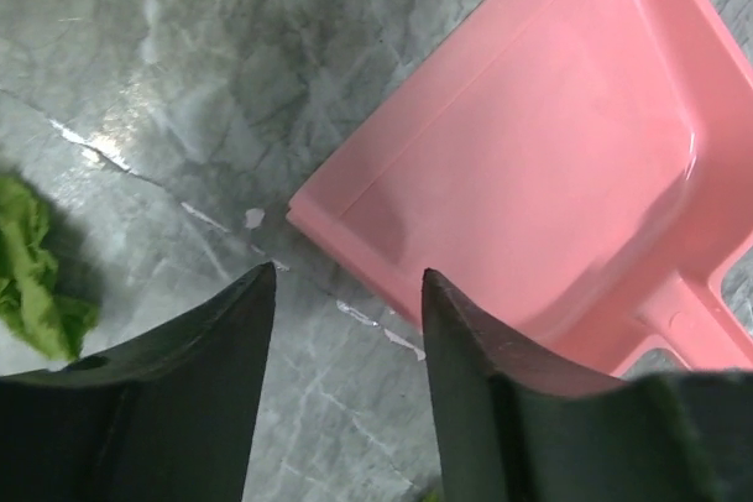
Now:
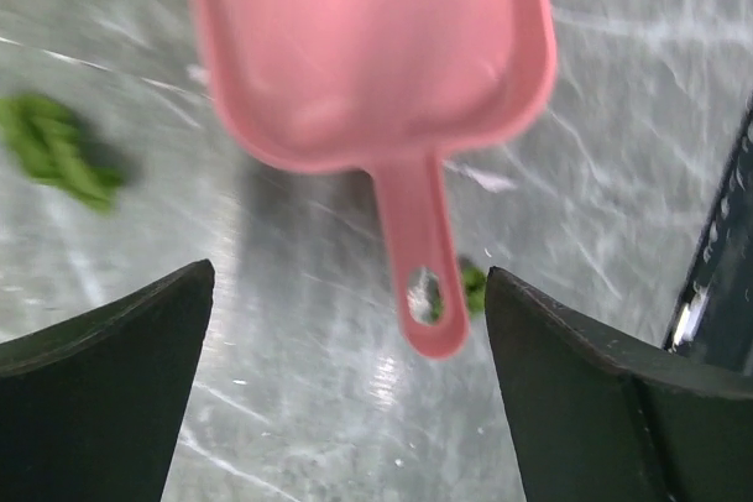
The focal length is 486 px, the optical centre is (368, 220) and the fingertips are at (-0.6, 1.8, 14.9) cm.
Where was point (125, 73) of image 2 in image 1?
[163, 190]
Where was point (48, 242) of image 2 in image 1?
out of view
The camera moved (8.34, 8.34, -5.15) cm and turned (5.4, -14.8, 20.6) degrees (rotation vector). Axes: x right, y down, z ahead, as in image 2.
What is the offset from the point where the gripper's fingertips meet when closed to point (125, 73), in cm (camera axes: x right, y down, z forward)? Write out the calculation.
In image 1: (163, 190)
Lens distortion: small
Corrected for the turn = (163, 190) rotated by (-5.4, 14.8, -20.6) degrees = (306, 283)
Parallax in y = 283 - 73 = 210 px
Pixels from centre = 283 - 220 = 63 px
Depth = (focal length × move down - pixels from centre × move ahead) / parallax = (486 × 8.34 - 63 × (-5.15)) / 210 = (4053.24 - (-324.45)) / 210 = 4377.69 / 210 = 20.8 cm
Right of the camera = (x - centre x) × depth / focal length = (125 - 368) × 20.8 / 486 = -10.4 cm
Down from the camera = (y - centre y) × depth / focal length = (73 - 220) × 20.8 / 486 = -6.3 cm
From the fingertips = (right, down, depth) - fingertips = (-10.4, -6.3, 20.8) - (-0.6, 1.8, 14.9) = (-9.8, -8.1, 5.9) cm
Between the fingers? no
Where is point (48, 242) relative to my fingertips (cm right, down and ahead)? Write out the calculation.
In image 1: out of view, so can't triangulate
Depth by eye ≈ 21.3 cm
Right of the camera ≈ -14.2 cm
Down from the camera ≈ 1.0 cm
From the fingertips = (right, down, depth) - fingertips = (-14.2, 1.0, 21.3) - (-0.6, 1.8, 14.9) = (-13.6, -0.8, 6.4) cm
Between the fingers? no
